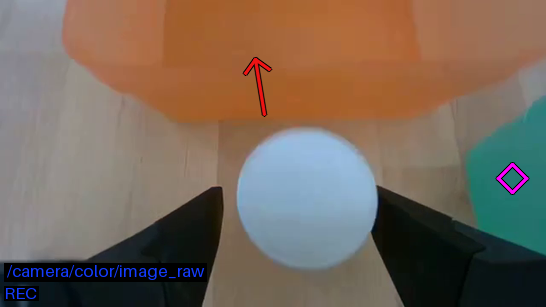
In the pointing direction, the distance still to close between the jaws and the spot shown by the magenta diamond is 0.020 meters.
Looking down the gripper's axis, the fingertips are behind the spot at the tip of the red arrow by 0.086 meters.
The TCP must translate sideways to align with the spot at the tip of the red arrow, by 0.022 meters left.
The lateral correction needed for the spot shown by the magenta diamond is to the right.
